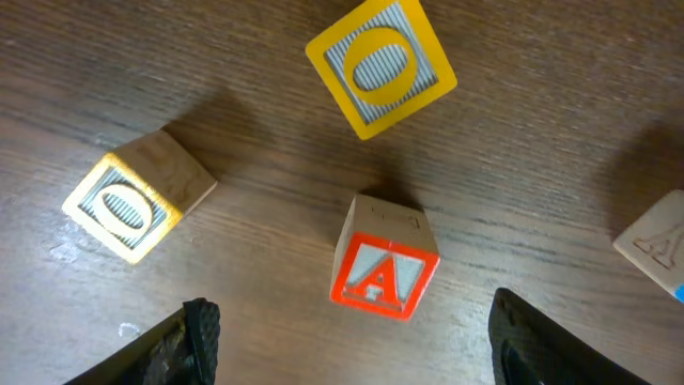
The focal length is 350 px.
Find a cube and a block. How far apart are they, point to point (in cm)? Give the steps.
Cube: at (386, 250), depth ≈ 11.2 cm
Block: at (376, 55), depth ≈ 8.9 cm
Offset in the image plane ≈ 5.4 cm
Depth offset = 11.2 - 8.9 = 2.3 cm
Total distance = √(offset in the image plane² + depth offset²) = √(5.4² + 2.3²) = 5.9 cm
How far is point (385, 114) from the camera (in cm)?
9.5
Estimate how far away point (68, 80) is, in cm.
12.8
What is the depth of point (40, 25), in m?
0.121
